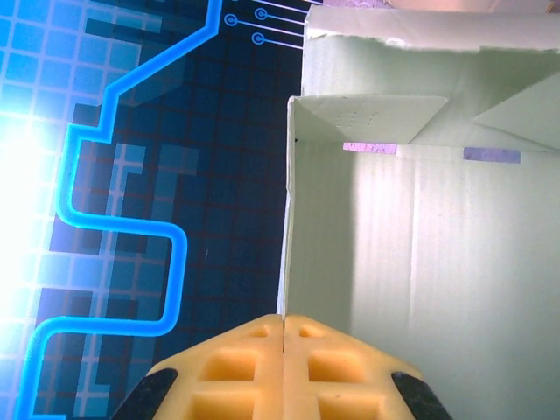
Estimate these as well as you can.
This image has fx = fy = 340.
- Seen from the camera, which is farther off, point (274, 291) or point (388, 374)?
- point (274, 291)
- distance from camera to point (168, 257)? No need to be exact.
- around 16 in
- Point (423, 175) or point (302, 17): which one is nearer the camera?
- point (423, 175)
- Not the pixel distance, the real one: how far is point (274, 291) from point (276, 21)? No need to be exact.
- around 14 in
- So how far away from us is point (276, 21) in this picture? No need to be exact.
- around 18 in
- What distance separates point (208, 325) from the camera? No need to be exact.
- around 16 in
